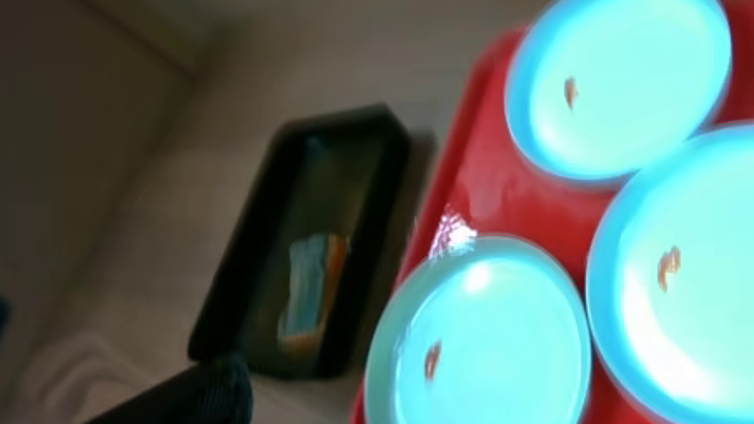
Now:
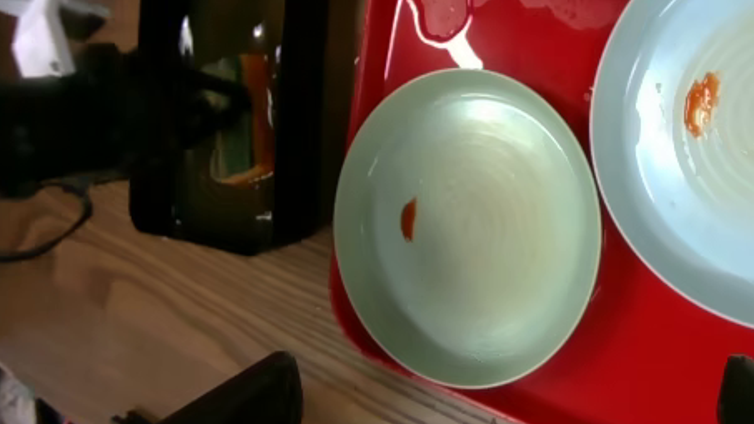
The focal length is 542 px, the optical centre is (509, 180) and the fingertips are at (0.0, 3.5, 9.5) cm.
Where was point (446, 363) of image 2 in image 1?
out of view
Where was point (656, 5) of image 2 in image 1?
[636, 199]
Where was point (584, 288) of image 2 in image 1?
[572, 415]
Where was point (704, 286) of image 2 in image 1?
[670, 406]
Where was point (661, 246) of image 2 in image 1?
[637, 373]
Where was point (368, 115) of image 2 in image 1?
[413, 271]
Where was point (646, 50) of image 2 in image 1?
[629, 229]
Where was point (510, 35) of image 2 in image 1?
[531, 219]
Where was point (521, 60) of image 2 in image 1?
[538, 237]
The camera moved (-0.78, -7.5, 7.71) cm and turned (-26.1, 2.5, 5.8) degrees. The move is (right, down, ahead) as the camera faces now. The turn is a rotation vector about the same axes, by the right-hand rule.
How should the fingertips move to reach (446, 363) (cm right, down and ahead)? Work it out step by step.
Match in image 1: out of view, so can't triangulate
Estimated depth ≈ 32.0 cm
Right of the camera = (x - centre x) * depth / focal length = (446 - 509) * 32.0 / 542 = -3.7 cm
Down from the camera = (y - centre y) * depth / focal length = (363 - 180) * 32.0 / 542 = 10.8 cm
Offset = (right, down, depth) - fingertips = (-3.7, 10.8, 32.0) - (0.0, 3.5, 9.5) = (-3.7, 7.3, 22.5) cm
Between the fingers? no
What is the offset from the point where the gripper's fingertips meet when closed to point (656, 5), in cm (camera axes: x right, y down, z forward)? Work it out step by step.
Match in image 1: (636, 199)
Lens distortion: small
Corrected for the turn = (636, 199) rotated by (26.1, -2.5, -5.8) degrees = (610, -75)
Parallax in y = -75 - 5 = -80 px
Pixels from centre = -75 - 180 = -255 px
Depth = (focal length * move down - pixels from centre * move ahead) / parallax = (542 * (-7.5) - (-255) * 7.71) / (-80) = (-4065 - (-1966.05)) / (-80) = -2098.95 / (-80) = 26.2 cm
Right of the camera = (x - centre x) * depth / focal length = (656 - 509) * 26.2 / 542 = 7.1 cm
Down from the camera = (y - centre y) * depth / focal length = (5 - 180) * 26.2 / 542 = -8.5 cm
Offset = (right, down, depth) - fingertips = (7.1, -8.5, 26.2) - (0.0, 3.5, 9.5) = (7.1, -12.0, 16.7) cm
Between the fingers? no
